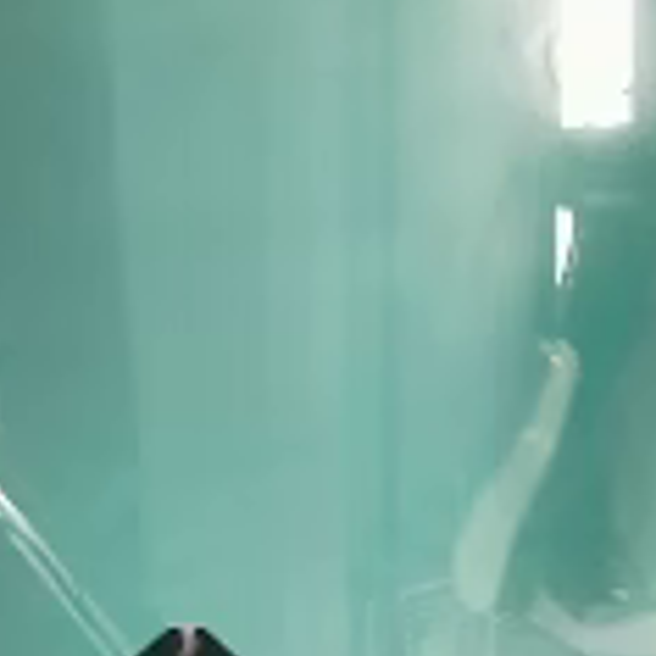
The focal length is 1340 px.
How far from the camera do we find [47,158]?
12.45 inches

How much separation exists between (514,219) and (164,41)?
4.65 inches

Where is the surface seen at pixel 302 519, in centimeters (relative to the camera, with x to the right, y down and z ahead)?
(-0.7, 5.5, 37.9)

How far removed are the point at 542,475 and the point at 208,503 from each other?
114 millimetres

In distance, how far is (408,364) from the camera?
1.259 ft

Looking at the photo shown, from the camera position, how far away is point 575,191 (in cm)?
39.6

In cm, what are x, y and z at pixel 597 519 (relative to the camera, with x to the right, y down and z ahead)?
(8.6, 6.2, 43.6)

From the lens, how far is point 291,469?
373 millimetres

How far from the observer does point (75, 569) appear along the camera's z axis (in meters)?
0.35

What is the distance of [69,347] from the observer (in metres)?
0.33

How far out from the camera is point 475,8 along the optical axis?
36.4cm

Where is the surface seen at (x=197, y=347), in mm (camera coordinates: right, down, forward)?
(-34, 5, 349)

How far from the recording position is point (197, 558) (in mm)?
365

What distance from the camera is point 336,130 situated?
0.35 metres

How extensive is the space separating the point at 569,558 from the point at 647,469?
0.04 metres

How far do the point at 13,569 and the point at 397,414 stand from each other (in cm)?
11.8

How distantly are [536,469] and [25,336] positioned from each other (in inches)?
6.78

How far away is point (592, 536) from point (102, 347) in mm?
185
